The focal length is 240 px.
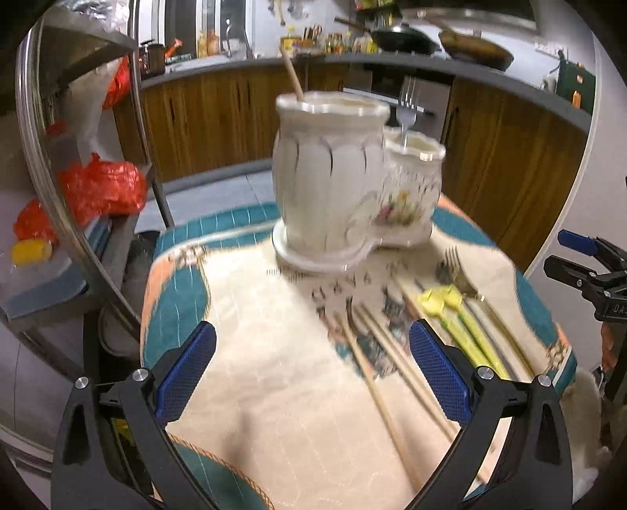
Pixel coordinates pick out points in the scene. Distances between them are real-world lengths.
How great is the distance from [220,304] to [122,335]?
49.0cm

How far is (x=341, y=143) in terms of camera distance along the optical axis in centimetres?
14.2

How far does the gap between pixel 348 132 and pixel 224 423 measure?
0.209m

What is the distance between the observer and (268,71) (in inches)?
43.74

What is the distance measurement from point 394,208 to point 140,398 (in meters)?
0.218

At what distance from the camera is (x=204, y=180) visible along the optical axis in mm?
1433

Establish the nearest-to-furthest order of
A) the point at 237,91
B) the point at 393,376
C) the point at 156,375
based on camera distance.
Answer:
the point at 156,375, the point at 393,376, the point at 237,91

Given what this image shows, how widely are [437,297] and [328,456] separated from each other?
17.1cm

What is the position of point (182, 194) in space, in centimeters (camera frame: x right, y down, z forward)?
(-84.1, -41.2, 138.2)

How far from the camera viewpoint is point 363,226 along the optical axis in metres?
0.193

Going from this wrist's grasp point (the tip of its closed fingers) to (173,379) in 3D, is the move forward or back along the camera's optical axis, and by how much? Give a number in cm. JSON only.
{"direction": "back", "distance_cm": 6.5}

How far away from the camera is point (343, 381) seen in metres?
0.158

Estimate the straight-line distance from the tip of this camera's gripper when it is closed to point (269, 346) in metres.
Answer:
0.065

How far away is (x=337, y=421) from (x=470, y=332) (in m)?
0.143

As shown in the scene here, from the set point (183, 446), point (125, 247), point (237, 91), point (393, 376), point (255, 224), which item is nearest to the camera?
point (183, 446)

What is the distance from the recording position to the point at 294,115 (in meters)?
0.136

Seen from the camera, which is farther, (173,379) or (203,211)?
(203,211)

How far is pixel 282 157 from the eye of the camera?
162mm

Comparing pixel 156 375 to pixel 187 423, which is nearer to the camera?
pixel 156 375

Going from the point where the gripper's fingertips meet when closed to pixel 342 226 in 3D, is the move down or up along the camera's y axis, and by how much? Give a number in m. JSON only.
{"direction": "up", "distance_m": 0.058}

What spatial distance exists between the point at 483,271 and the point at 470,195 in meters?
0.460

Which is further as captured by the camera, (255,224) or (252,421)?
(255,224)

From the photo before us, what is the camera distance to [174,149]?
47.20 inches

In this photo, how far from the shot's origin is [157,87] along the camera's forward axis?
2.927 ft

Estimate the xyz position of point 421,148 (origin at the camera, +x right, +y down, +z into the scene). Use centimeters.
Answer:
(12.0, -11.7, 22.2)

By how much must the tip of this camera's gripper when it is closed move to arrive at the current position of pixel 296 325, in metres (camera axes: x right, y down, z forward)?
(-0.011, 0.021, 0.061)

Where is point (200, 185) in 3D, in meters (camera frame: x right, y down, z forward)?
(-0.735, -0.479, 1.448)
